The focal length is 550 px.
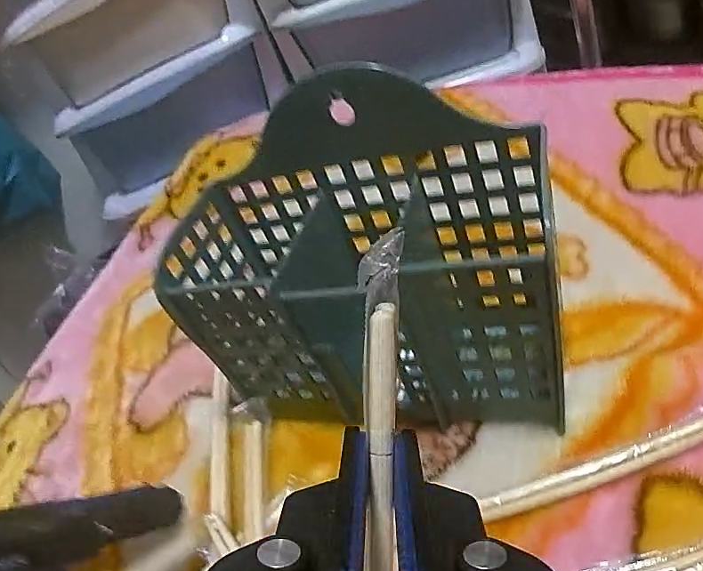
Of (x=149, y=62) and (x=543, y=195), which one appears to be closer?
(x=543, y=195)

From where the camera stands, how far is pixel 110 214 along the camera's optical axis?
797 mm

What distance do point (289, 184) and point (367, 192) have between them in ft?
0.133

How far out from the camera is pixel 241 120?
759 millimetres

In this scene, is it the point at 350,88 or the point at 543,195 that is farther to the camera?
the point at 350,88

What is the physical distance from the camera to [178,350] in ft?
1.277

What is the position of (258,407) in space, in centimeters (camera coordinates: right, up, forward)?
(-5.2, -6.7, 29.3)

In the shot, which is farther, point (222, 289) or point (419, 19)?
point (419, 19)

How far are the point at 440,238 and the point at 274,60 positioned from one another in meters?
0.577

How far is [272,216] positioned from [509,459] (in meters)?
0.175

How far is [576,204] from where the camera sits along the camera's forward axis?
35.4 centimetres

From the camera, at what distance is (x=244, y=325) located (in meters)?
0.246

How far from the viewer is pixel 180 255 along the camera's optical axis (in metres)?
0.257

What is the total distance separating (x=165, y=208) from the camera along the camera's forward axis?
58.9 cm

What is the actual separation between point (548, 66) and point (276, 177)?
2.244 feet

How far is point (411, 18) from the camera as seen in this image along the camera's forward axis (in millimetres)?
659

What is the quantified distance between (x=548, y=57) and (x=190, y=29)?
553 mm

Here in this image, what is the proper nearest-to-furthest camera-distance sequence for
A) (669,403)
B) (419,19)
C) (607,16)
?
(669,403) → (419,19) → (607,16)

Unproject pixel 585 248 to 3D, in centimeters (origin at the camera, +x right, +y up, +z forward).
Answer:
(14.5, 2.4, 31.8)

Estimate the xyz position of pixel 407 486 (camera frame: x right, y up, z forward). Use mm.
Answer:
(10, -37, 97)

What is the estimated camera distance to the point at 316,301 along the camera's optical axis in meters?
0.220

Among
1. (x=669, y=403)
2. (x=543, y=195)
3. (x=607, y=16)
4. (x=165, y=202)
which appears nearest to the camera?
(x=543, y=195)

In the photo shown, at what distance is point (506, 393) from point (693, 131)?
0.307m
